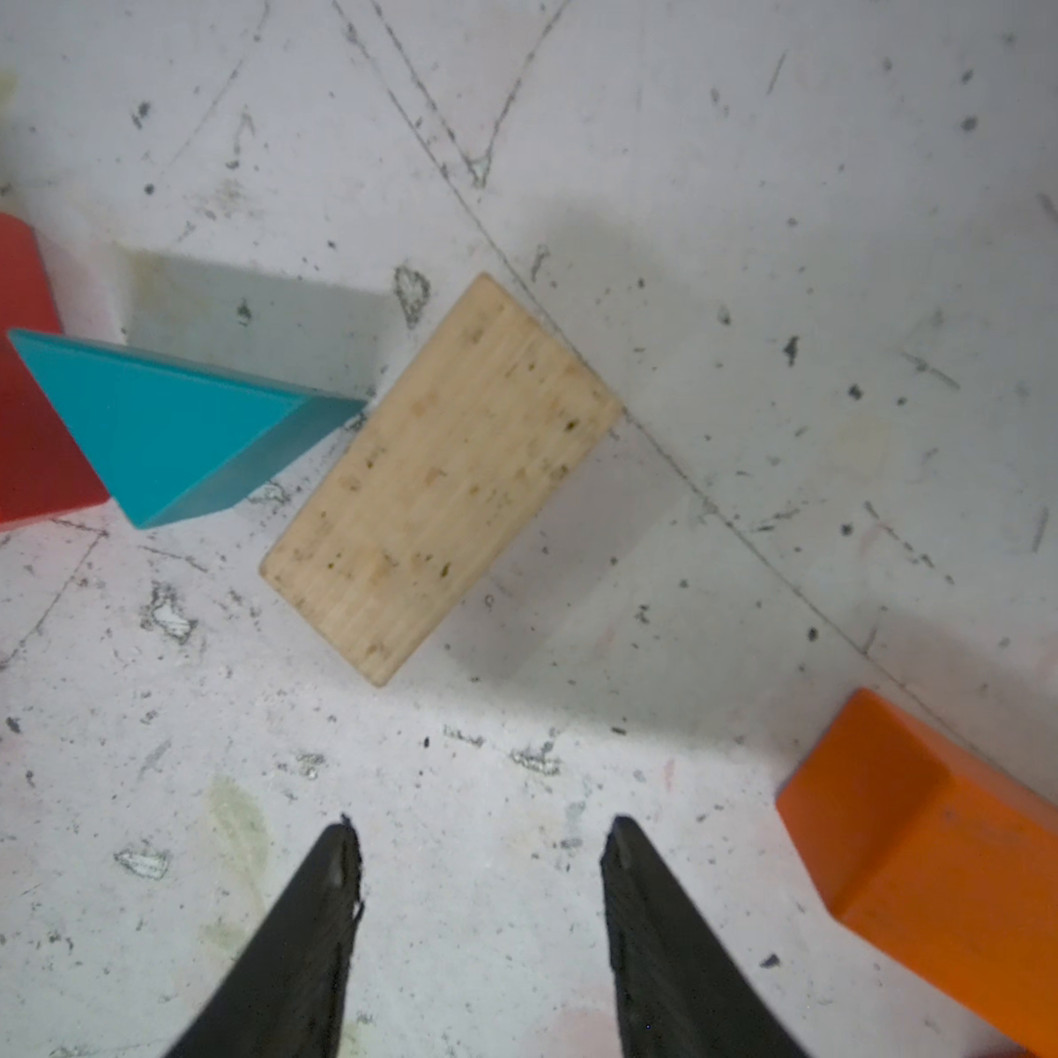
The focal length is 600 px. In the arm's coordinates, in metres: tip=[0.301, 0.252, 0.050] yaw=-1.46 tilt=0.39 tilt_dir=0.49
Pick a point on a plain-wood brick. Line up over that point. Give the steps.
Plain-wood brick: pixel (442, 478)
Spot straight below the gripper: (502, 749)
Gap right in the picture ≈ -0.007 m
Gap up in the picture ≈ 0.056 m
Picture right, in the arm's axes = (cos(yaw), sin(yaw)) = (cos(-1.46), sin(-1.46)) = (0.111, -0.994)
Picture up, in the arm's axes = (-sin(yaw), cos(yaw)) = (0.994, 0.111)
Move = gap right × picture right + gap up × picture up = -0.007 × (0.111, -0.994) + 0.056 × (0.994, 0.111) = (0.055, 0.013) m
Goal = tip + move = (0.301, 0.252) + (0.055, 0.013) = (0.356, 0.265) m
Length of the move = √(0.055² + 0.013²) = 0.057 m
Lined up before moving (within 0.02 m)? 0.057 ≥ 0.02, so no
